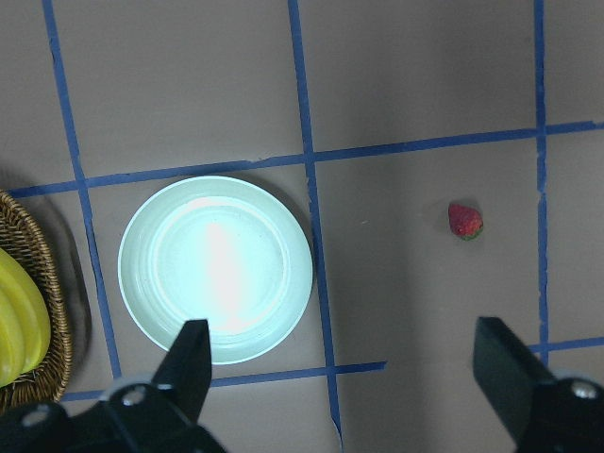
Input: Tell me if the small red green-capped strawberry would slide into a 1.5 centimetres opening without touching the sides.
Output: Nope
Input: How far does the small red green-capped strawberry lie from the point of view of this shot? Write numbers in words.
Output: Forty-four centimetres
